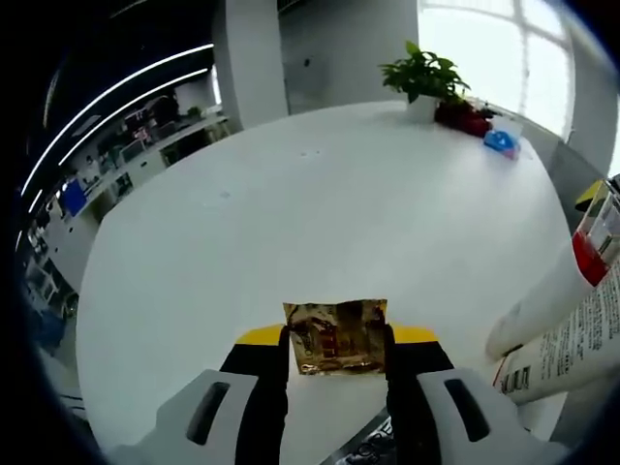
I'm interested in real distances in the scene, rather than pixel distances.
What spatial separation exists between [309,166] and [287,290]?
0.28 meters

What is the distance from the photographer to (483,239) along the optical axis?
0.716 feet

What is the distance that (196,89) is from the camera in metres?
2.50

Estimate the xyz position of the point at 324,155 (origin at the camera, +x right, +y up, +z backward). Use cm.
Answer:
(-1.3, 18.7, -43.3)

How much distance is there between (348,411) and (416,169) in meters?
0.40

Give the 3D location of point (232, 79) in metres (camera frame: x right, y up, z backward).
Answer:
(-1.107, 1.802, -1.601)

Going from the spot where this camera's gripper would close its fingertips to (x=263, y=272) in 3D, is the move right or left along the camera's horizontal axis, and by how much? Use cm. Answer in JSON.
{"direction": "left", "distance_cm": 6.9}

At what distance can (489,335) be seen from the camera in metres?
0.13

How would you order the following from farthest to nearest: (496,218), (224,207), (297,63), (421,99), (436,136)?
1. (297,63)
2. (421,99)
3. (436,136)
4. (224,207)
5. (496,218)

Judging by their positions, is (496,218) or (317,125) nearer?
(496,218)

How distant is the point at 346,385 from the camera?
127mm

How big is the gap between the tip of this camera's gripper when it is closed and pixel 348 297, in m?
0.06

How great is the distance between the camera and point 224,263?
224 mm

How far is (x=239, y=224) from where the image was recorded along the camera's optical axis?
0.28m

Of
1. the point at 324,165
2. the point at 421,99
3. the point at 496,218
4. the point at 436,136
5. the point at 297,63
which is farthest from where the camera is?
the point at 297,63

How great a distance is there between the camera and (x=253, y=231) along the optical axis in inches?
10.32

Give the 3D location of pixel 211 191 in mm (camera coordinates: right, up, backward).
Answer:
(-245, 99, -368)

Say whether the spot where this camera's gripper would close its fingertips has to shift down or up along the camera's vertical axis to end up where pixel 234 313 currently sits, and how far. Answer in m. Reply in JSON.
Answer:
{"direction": "down", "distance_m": 0.022}

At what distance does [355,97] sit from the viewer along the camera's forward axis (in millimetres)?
2138

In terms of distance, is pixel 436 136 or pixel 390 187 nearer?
pixel 390 187

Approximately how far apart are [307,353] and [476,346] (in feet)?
0.48

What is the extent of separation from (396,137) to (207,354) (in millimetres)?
638

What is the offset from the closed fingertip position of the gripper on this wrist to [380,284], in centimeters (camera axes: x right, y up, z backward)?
(5.1, 0.7, -6.7)

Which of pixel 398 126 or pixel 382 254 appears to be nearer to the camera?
pixel 382 254

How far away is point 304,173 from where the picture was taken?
37.0 centimetres

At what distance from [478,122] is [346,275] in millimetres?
858

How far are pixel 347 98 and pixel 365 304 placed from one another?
2.81 m
